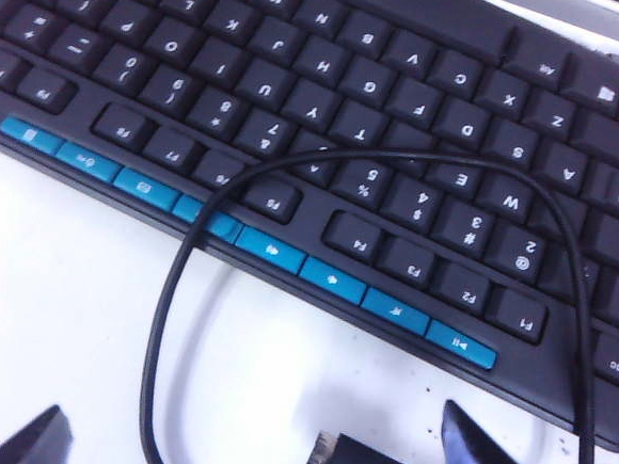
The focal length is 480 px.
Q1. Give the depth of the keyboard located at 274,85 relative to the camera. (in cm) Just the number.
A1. 18

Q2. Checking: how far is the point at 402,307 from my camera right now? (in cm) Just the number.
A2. 16

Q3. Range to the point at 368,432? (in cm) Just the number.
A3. 16

